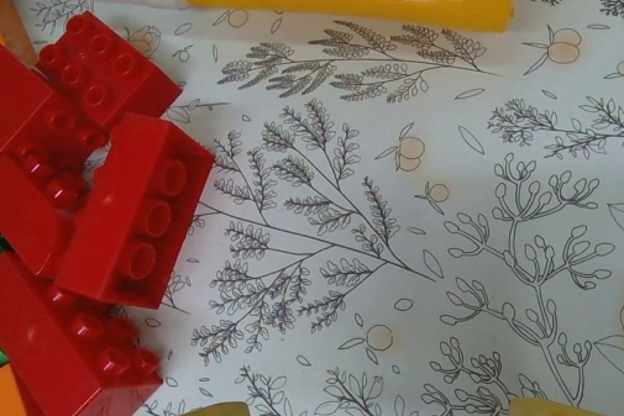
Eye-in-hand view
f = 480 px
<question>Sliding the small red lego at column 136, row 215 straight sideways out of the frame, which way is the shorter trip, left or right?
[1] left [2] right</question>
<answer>[1] left</answer>
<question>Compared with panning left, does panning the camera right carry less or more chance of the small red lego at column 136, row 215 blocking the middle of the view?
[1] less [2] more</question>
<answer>[1] less</answer>
